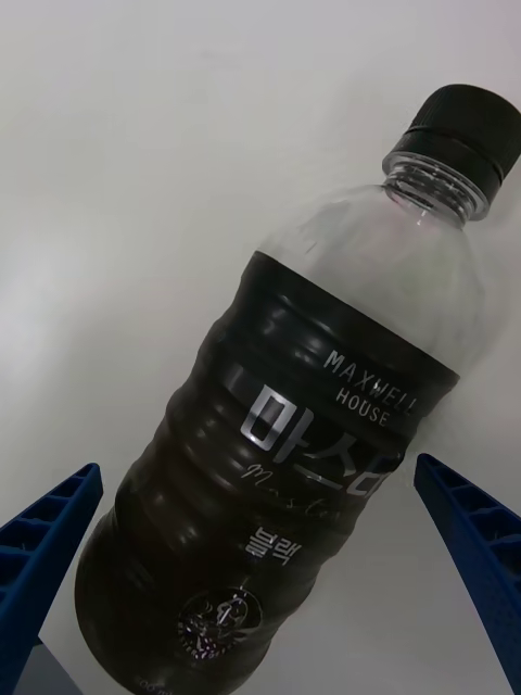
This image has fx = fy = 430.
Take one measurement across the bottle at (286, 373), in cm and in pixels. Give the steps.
True size ≈ 6.2 cm
Edges: (215, 324), (403, 455)
Apparent size = sqrt((403 - 215)^2 + (455 - 324)^2) = 229 px
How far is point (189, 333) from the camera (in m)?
0.19
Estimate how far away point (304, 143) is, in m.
0.18
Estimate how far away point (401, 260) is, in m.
0.10
